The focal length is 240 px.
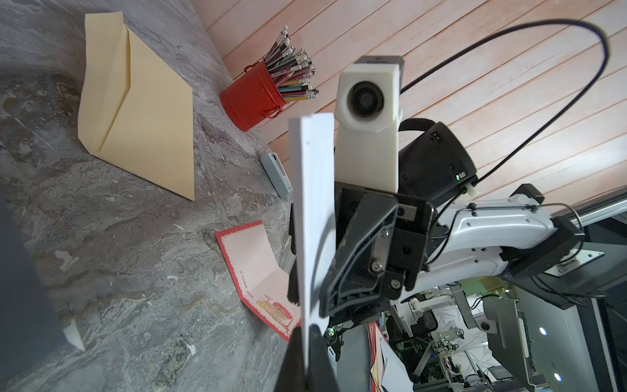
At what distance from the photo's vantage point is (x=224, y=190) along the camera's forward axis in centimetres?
36.6

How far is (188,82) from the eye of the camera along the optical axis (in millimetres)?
405

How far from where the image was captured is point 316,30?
23.78 inches

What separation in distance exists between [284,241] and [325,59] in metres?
0.448

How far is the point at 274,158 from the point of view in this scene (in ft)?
1.834

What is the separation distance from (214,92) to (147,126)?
23.2 centimetres

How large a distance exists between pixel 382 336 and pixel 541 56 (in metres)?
0.810

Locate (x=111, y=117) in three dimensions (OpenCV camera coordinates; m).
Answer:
(-0.206, -0.075, 0.240)

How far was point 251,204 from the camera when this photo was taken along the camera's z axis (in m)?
0.420

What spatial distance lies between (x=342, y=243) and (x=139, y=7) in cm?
46.8

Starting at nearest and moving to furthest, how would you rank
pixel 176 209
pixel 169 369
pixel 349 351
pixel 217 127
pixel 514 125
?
1. pixel 169 369
2. pixel 176 209
3. pixel 217 127
4. pixel 349 351
5. pixel 514 125

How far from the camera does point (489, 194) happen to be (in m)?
0.692

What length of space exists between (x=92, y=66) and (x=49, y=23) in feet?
0.194

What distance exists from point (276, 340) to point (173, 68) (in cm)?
41.9

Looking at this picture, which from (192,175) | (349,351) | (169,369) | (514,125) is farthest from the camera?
(514,125)

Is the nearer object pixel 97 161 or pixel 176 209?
pixel 97 161

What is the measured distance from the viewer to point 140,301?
0.193 meters

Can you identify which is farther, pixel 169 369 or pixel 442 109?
pixel 442 109

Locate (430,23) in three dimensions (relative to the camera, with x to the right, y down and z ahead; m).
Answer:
(0.279, -0.385, 0.584)

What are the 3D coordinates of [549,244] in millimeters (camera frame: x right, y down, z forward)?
(328, 63, 337)

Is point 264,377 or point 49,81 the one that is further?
point 264,377

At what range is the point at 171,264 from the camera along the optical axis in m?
0.232

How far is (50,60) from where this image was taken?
0.209 metres
